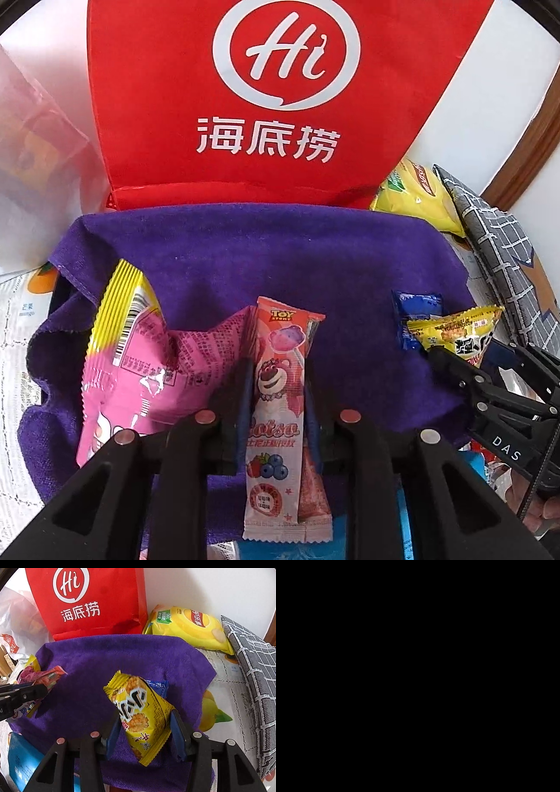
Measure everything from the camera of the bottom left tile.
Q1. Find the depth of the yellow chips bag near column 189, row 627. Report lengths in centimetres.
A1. approx. 19.0cm

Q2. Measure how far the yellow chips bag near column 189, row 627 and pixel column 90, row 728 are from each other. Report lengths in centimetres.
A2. approx. 23.1cm

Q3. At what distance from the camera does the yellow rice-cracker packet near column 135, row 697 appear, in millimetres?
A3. approx. 80mm

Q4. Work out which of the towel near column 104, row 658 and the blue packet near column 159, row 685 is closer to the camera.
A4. the blue packet

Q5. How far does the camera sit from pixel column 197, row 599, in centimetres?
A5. approx. 22.1cm

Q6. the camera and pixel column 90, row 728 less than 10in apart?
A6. yes

